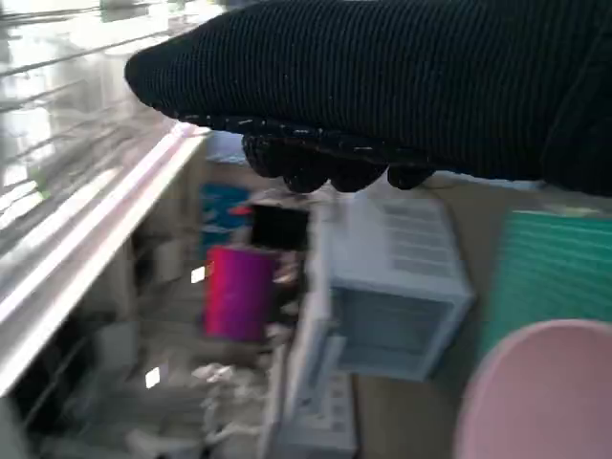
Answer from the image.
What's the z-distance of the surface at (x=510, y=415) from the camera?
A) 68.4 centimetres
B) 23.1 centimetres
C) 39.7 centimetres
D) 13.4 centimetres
B)
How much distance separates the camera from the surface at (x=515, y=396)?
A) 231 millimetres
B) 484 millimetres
A)
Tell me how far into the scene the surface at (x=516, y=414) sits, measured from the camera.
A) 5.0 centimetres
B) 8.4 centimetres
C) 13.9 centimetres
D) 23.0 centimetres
D)
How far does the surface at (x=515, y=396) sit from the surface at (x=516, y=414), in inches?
0.4 inches
